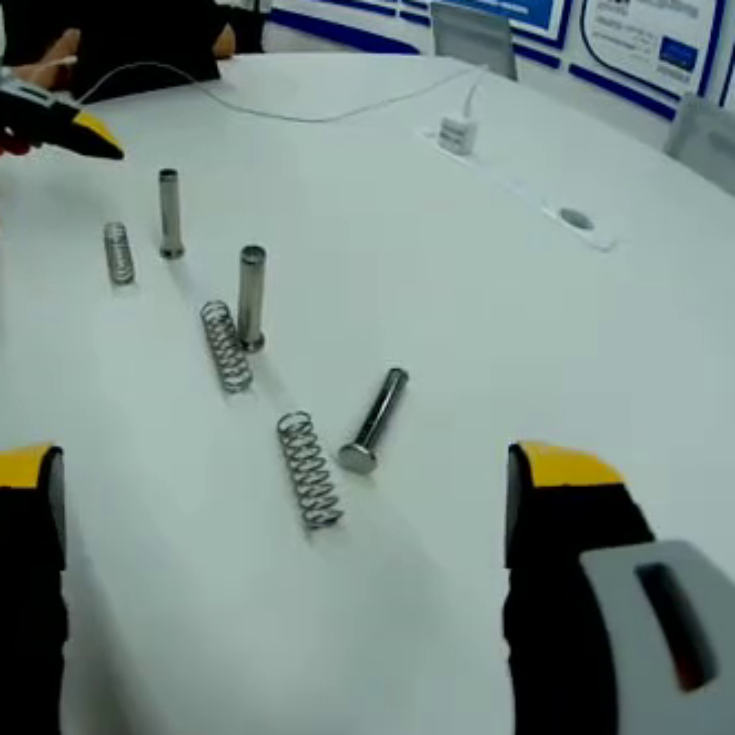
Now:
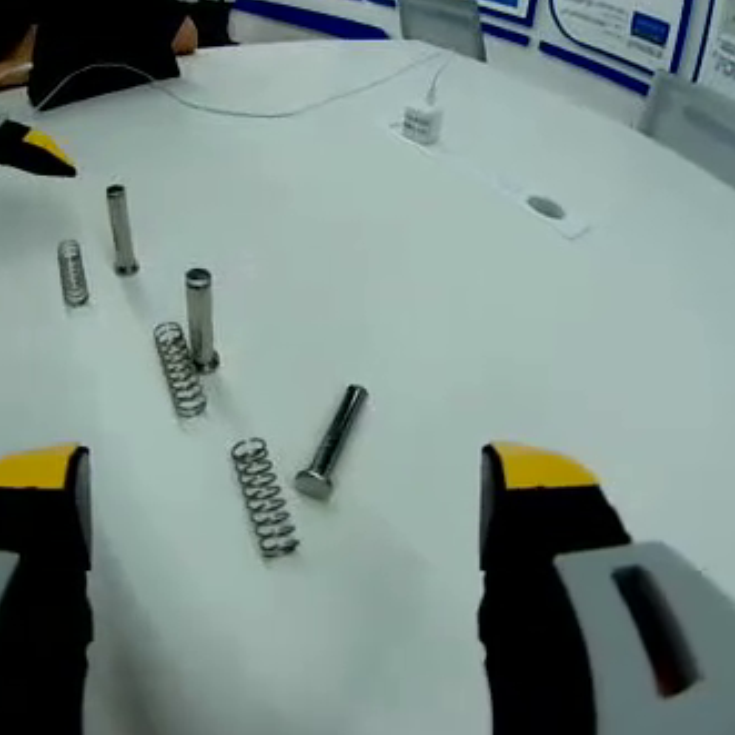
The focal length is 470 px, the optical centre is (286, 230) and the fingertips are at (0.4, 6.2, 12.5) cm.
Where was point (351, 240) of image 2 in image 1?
[390, 238]
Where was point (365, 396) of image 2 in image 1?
[405, 379]
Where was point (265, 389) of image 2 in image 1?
[306, 370]
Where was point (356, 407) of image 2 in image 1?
[397, 388]
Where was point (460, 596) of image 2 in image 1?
[484, 593]
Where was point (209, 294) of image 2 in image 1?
[262, 272]
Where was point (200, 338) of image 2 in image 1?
[248, 318]
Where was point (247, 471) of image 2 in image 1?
[292, 445]
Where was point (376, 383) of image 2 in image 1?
[413, 369]
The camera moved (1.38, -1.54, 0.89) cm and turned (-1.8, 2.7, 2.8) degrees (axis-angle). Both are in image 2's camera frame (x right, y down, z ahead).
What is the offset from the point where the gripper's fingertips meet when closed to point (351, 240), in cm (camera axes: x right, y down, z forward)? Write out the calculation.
Match in image 1: (390, 238)
Lens distortion: small
Corrected for the turn = (390, 238) rotated by (1.8, -2.7, -2.8) degrees = (367, 219)
Parallax in y = 219 - 240 = -21 px
Pixels from centre = 219 - 230 = -11 px
Depth = (focal length * move down - pixels from centre * move ahead) / parallax = (470 * (-1.54) - (-11) * 0.89) / (-21) = (-723.8 - (-9.79)) / (-21) = -714.01 / (-21) = 34.0 cm
Right of the camera = (x - centre x) * depth / focal length = (351 - 286) * 34.0 / 470 = 4.7 cm
Down from the camera = (y - centre y) * depth / focal length = (240 - 230) * 34.0 / 470 = 0.7 cm
Offset = (right, down, depth) - fingertips = (4.7, 0.7, 34.0) - (0.4, 6.2, 12.5) = (4.3, -5.5, 21.5) cm
Would the fingertips close on that exact spot? no
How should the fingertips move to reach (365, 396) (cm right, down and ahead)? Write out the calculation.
Match in image 1: (405, 379)
Lens distortion: small
Corrected for the turn = (405, 379) rotated by (1.8, -2.7, -2.8) degrees = (387, 356)
Parallax in y = 356 - 396 = -40 px
Pixels from centre = 356 - 230 = 126 px
Depth = (focal length * move down - pixels from centre * move ahead) / parallax = (470 * (-1.54) - 126 * 0.89) / (-40) = (-723.8 - 112.14) / (-40) = -835.94 / (-40) = 20.9 cm
Right of the camera ~ 3.7 cm
Down from the camera ~ 7.8 cm
Offset = (right, down, depth) - fingertips = (3.7, 7.8, 20.9) - (0.4, 6.2, 12.5) = (3.3, 1.6, 8.4) cm
Would the fingertips close on that exact spot? no
